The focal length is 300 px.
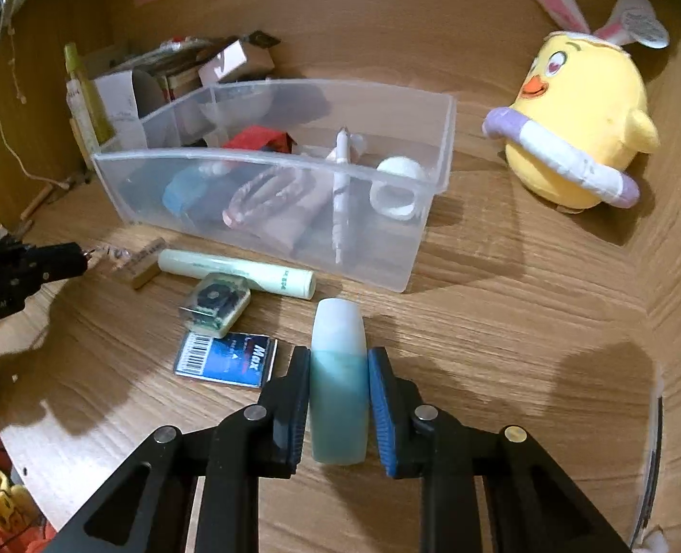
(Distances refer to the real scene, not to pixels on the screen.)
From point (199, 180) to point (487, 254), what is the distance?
0.617ft

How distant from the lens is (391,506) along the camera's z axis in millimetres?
93

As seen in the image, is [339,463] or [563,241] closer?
[339,463]

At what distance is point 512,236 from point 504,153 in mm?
160

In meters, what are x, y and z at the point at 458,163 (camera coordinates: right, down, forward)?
(0.120, -0.116, 0.269)

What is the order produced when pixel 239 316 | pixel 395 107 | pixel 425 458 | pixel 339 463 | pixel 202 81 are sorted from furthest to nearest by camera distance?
1. pixel 202 81
2. pixel 395 107
3. pixel 239 316
4. pixel 339 463
5. pixel 425 458

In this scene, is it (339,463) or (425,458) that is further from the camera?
(339,463)

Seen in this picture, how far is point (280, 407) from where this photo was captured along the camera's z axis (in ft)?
0.257

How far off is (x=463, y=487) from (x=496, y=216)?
21.4 centimetres

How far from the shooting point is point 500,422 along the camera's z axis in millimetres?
113

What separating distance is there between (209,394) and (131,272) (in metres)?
0.108

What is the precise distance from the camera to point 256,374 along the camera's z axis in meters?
0.127

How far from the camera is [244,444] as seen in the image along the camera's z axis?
2.44 inches

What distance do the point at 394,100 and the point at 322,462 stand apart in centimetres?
25.9

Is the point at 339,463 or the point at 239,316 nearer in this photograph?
the point at 339,463

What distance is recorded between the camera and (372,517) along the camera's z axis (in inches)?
3.54

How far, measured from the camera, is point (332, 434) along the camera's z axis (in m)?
0.098

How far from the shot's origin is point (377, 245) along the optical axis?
0.469ft

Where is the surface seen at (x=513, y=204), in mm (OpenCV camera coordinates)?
(154, -65, 225)

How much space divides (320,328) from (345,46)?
34.6 centimetres

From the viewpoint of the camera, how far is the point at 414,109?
21.9 centimetres

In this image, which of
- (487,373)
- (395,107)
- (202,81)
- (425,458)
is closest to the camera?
(425,458)

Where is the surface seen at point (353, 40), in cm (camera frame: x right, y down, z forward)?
(1.7, -28.8, 27.5)
